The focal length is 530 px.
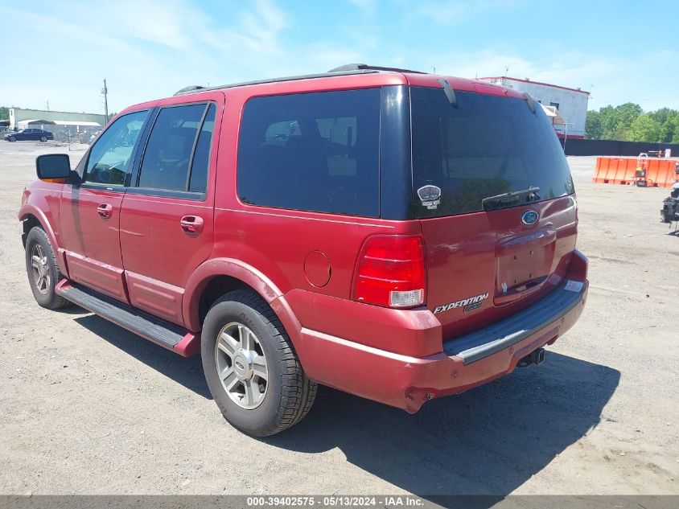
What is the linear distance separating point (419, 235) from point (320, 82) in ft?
3.60

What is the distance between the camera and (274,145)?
3.19 m

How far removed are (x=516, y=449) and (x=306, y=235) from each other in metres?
1.86

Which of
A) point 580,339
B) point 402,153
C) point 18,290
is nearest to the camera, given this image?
point 402,153

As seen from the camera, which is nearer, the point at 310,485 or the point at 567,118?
the point at 310,485

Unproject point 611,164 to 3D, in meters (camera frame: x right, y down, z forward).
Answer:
(12.02, -3.99, 23.62)

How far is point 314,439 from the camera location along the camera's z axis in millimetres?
3385

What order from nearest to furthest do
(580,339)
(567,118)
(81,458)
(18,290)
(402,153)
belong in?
(402,153)
(81,458)
(580,339)
(18,290)
(567,118)

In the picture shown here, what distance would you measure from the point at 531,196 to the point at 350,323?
1.45m

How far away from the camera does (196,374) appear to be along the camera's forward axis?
4.33 m

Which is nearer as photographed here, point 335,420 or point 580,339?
point 335,420

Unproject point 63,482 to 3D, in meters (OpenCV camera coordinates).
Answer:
(-1.51, 1.25, 2.92)

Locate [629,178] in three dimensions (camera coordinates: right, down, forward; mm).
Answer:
(12499, -3259, 22993)

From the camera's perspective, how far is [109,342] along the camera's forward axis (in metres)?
4.92

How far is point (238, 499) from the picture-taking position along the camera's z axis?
2793 millimetres

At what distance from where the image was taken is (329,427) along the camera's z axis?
3.53 meters

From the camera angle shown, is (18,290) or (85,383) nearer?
(85,383)

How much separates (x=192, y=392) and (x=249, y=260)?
1422 millimetres

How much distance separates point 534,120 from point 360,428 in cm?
235

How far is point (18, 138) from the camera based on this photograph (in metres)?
56.2

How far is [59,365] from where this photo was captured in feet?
14.3

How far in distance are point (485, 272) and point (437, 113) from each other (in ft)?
2.93

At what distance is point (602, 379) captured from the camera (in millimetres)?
4212
